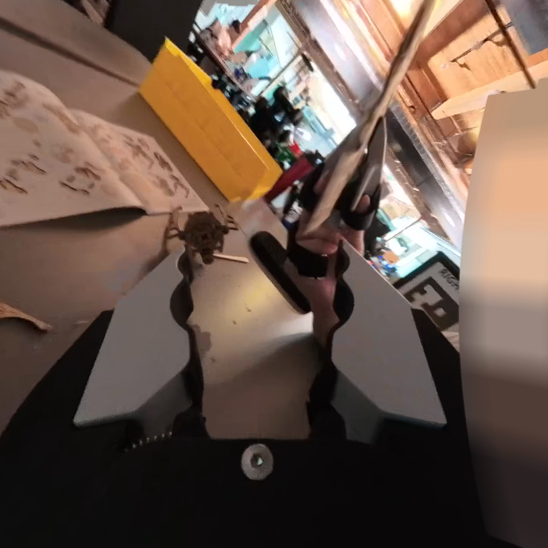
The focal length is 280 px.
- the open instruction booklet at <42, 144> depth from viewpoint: 21 cm.
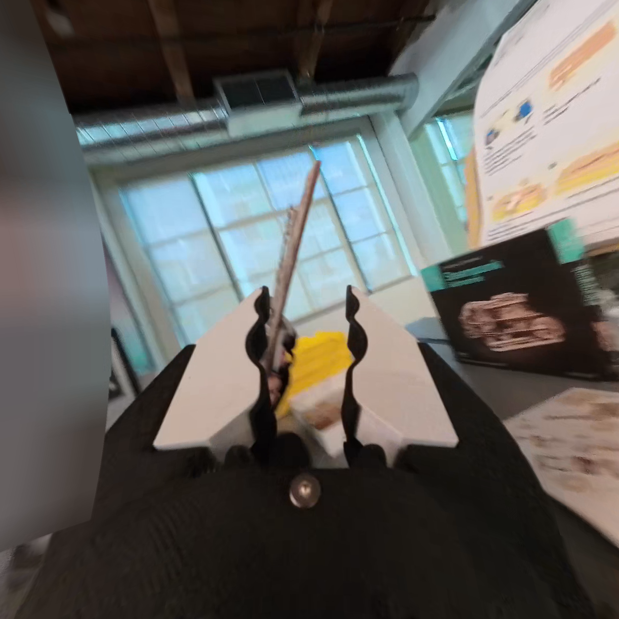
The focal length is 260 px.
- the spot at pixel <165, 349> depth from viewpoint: 268 cm.
